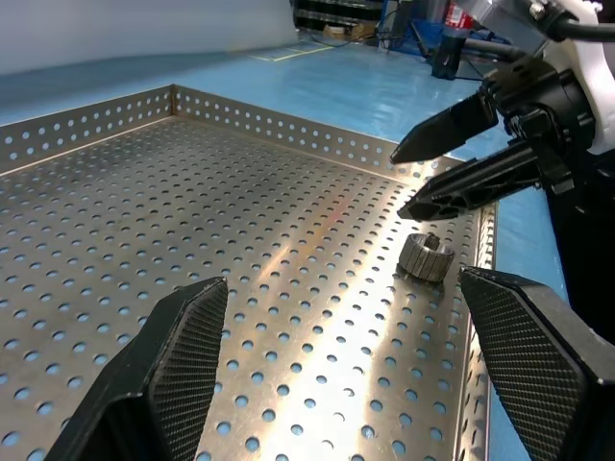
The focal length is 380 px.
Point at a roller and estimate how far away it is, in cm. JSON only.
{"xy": [426, 256], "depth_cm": 24.3}
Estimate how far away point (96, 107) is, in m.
0.344
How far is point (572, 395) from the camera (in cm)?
6.1
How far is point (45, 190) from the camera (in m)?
0.285
